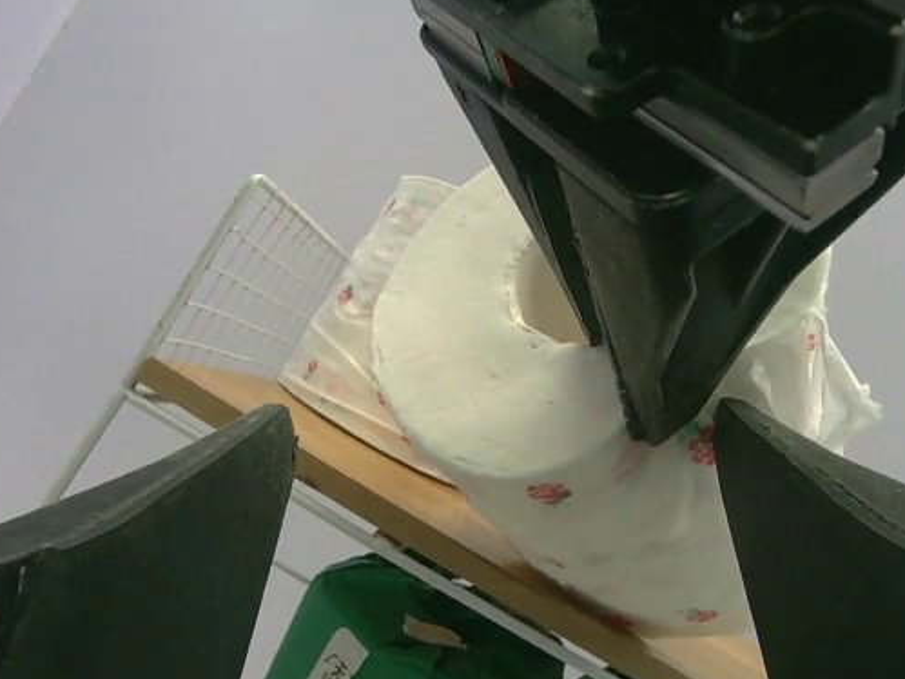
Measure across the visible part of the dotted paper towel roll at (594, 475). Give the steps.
True span ≈ 14.1 cm
Edges: (406, 250), (726, 633)
Span in the image = √((726 − 406)² + (633 − 250)²) = 499 px
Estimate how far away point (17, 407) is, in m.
0.625
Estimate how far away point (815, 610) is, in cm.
9.5
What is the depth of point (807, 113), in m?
0.058
